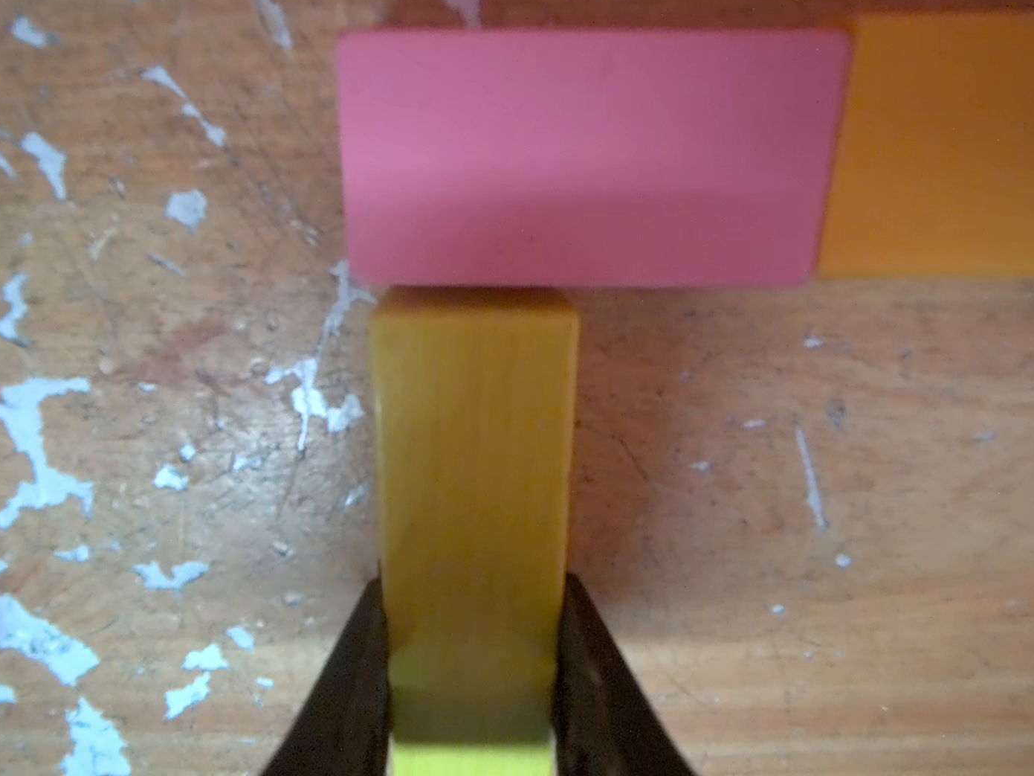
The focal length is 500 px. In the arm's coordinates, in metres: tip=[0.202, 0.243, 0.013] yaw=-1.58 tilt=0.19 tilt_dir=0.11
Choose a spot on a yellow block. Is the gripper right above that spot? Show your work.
Yellow block: pixel (451, 643)
Going straight down, the gripper lands at: (478, 607)
Offset right in the image ≈ -0.004 m
Offset up in the image ≈ 0.007 m, after correcting for the viewing angle (in raw pixels, the point is below the landing spot)
Image right, in the arm's axes = (cos(yaw), sin(yaw)) = (cos(-1.58), sin(-1.58)) = (-0.009, -1.000)
Image up, in the arm's axes = (-sin(yaw), cos(yaw)) = (1.000, -0.009)
Move = offset right * image right + offset up * image up = -0.004 * (-0.009, -1.000) + 0.007 * (1.000, -0.009) = (0.007, 0.004) m
Goal = tip + move = (0.202, 0.243) + (0.007, 0.004) = (0.209, 0.247) m
Distance to move = sqrt(0.007^2 + 0.004^2) = 0.008 m
Lined up (within 0.02 m)? 0.008 < 0.02, so yes
